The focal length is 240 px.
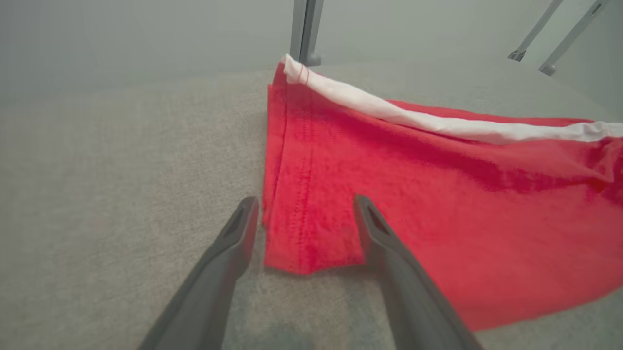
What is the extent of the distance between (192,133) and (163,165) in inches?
1.36

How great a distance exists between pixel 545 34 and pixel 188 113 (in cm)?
131.2

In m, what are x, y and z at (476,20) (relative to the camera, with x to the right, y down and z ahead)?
(0.520, -0.520, 0.724)

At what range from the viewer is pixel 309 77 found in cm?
14.3

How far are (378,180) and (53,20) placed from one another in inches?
19.49

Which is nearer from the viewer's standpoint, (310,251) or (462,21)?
(310,251)

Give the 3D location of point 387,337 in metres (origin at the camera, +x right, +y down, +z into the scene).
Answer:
(0.033, 0.066, 0.103)

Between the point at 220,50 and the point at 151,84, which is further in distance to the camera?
the point at 220,50

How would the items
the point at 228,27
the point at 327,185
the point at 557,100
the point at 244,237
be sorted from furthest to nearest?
the point at 228,27 → the point at 557,100 → the point at 327,185 → the point at 244,237

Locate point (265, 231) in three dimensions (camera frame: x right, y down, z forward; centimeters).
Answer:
(-2.4, 2.4, 12.5)

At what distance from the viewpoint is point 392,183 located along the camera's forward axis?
0.496 feet

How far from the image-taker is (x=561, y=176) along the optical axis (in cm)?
15.9

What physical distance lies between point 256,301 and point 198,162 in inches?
3.70

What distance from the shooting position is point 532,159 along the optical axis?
161 millimetres

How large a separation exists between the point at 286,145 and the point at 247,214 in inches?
2.93

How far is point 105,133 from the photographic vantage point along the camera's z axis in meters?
0.16

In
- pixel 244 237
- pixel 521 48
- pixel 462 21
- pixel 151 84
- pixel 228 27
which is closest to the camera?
pixel 244 237

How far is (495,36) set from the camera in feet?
2.70

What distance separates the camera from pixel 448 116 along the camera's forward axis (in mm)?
199

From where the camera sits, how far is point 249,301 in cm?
10.6

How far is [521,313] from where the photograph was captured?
11.3cm

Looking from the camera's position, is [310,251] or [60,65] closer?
[310,251]
